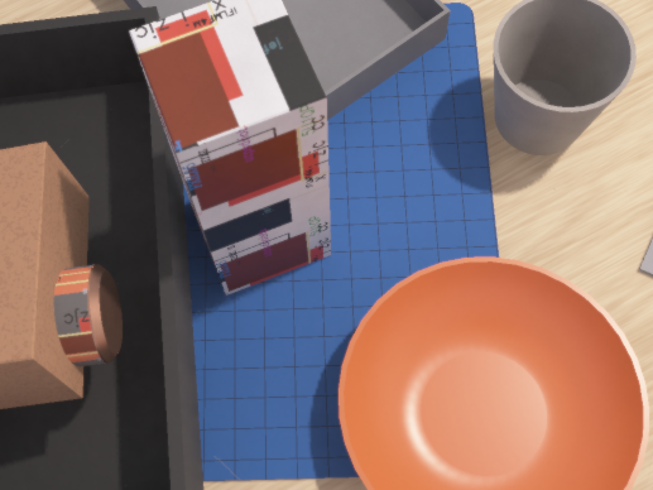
* **camera-to-bowl at (494, 408) distance (mm):** 573
* **farther object (the box at (6, 278) | the cup at (557, 68)):** cup
* **straight-line distance the cup at (557, 68) to the bowl at (494, 408) (mm):** 227
* **the point at (65, 245) distance to camera (mm):** 521
* **the point at (77, 264) z distance from camera (mm):** 536
* **lens-to-point at (43, 327) distance (mm):** 477
